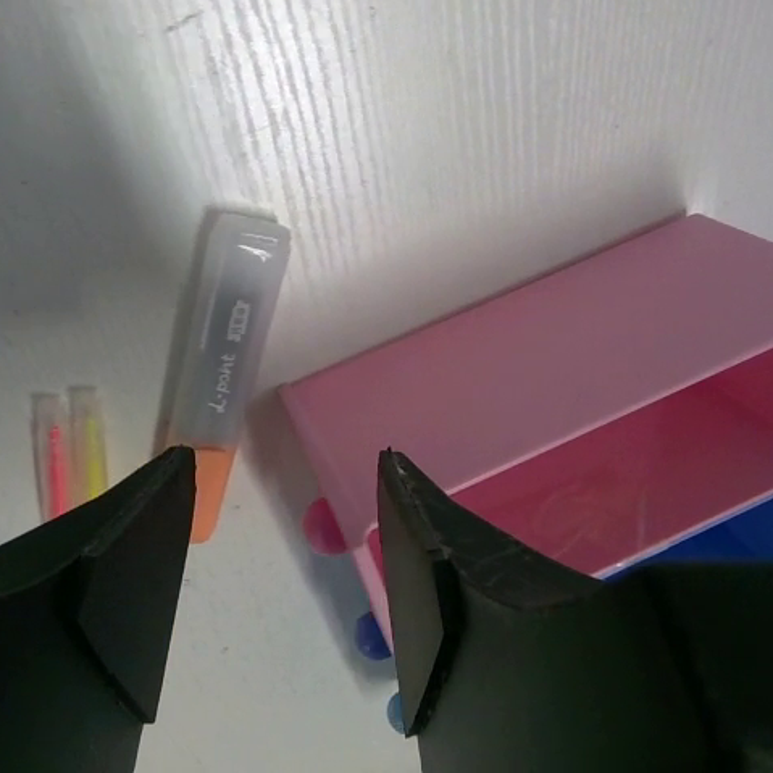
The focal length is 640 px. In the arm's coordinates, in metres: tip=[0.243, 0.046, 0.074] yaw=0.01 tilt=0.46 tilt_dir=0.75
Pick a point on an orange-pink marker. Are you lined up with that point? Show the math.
Orange-pink marker: pixel (225, 352)
Going straight down, the gripper lands at: (221, 339)
Offset right in the image ≈ 0.001 m
Offset up in the image ≈ -0.005 m
Image right, in the arm's axes = (cos(yaw), sin(yaw)) = (cos(0.01), sin(0.01)) = (1.000, 0.010)
Image up, in the arm's axes = (-sin(yaw), cos(yaw)) = (-0.010, 1.000)
Move = offset right · image right + offset up · image up = 0.001 · (1.000, 0.010) + (-0.005) · (-0.010, 1.000) = (0.001, -0.005) m
Goal = tip + move = (0.243, 0.046) + (0.001, -0.005) = (0.244, 0.041) m
Length of the move = √(0.001² + (-0.005)²) = 0.005 m
Lined up (within 0.02 m)? 0.005 < 0.02, so yes
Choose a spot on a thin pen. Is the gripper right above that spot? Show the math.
Thin pen: pixel (70, 451)
Going straight down, the gripper lands at: (221, 339)
Offset right in the image ≈ -0.052 m
Offset up in the image ≈ -0.032 m
Image right, in the arm's axes = (cos(yaw), sin(yaw)) = (cos(0.01), sin(0.01)) = (1.000, 0.010)
Image up, in the arm's axes = (-sin(yaw), cos(yaw)) = (-0.010, 1.000)
Move = offset right · image right + offset up · image up = -0.052 · (1.000, 0.010) + (-0.032) · (-0.010, 1.000) = (-0.052, -0.033) m
Goal = tip + move = (0.243, 0.046) + (-0.052, -0.033) = (0.191, 0.013) m
Length of the move = √((-0.052)² + (-0.033)²) = 0.062 m
Lined up (within 0.02 m)? 0.062 ≥ 0.02, so no
